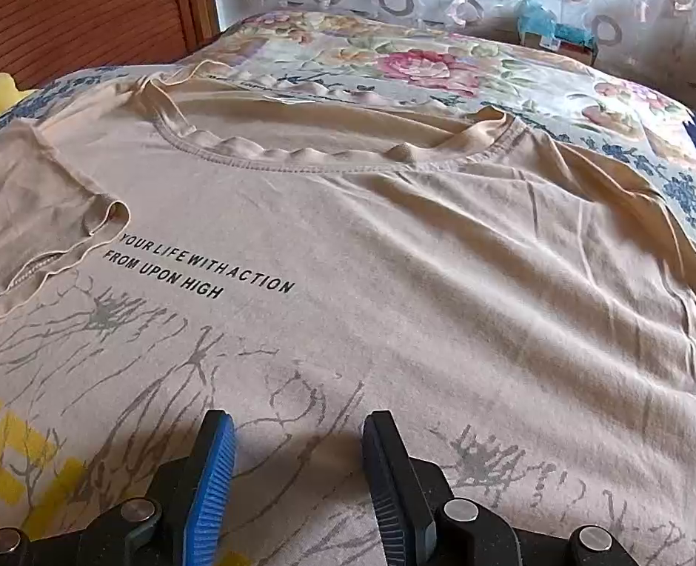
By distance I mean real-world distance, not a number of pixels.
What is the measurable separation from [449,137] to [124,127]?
0.200 meters

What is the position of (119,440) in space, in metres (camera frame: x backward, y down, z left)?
(-0.122, 0.047, 0.068)

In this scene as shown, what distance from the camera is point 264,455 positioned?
4.78 inches

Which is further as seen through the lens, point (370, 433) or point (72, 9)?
point (72, 9)

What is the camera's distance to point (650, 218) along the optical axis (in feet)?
0.628

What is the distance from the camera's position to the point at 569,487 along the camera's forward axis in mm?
115

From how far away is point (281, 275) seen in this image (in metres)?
0.170

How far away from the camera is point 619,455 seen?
0.121 meters

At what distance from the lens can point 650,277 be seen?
0.173 meters

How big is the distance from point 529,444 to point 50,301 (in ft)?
0.600

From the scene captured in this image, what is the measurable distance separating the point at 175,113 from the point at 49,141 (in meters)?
0.089

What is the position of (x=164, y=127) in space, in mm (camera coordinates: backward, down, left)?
(-257, -97, 110)

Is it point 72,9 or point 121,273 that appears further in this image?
point 72,9

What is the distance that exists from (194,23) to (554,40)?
4.215ft

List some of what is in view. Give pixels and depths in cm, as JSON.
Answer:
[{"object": "black lettering", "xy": [197, 275], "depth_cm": 17.0}, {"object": "T-shirt", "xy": [375, 264], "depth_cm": 17.4}, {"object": "bed", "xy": [449, 64], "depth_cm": 104.0}]

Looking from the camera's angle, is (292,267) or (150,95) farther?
(150,95)

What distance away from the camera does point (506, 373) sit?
0.469 feet

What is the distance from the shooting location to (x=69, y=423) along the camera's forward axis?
0.124 meters
